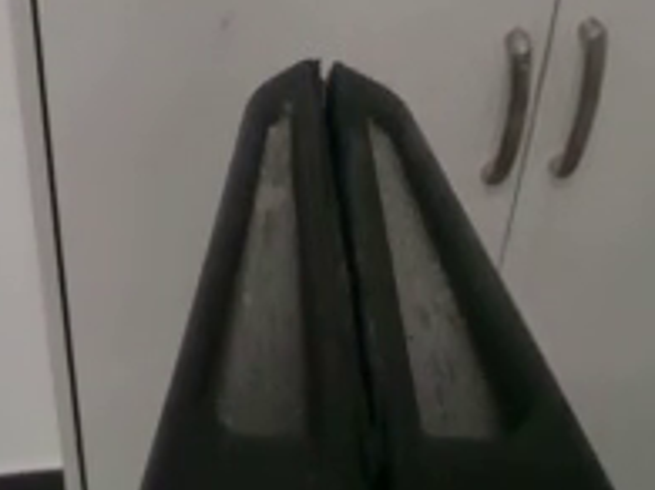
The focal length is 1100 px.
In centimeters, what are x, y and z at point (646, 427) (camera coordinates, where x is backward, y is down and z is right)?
(-72.4, 11.4, 20.0)

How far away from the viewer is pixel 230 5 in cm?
44.3

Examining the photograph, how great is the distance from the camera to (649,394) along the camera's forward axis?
27.56 inches

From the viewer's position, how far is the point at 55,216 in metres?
0.48

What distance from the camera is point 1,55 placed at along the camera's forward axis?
2.387 ft

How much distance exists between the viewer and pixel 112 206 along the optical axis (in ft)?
1.62

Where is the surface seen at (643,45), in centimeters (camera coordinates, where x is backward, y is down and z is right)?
(-51.8, -9.4, 14.6)

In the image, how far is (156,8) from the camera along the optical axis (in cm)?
43.4

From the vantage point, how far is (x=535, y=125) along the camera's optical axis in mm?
535

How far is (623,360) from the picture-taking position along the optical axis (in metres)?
0.67

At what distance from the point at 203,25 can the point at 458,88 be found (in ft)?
0.42

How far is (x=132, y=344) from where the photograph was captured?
55.4cm

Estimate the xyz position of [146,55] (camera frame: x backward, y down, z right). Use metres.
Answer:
(-0.446, -0.078, -0.075)
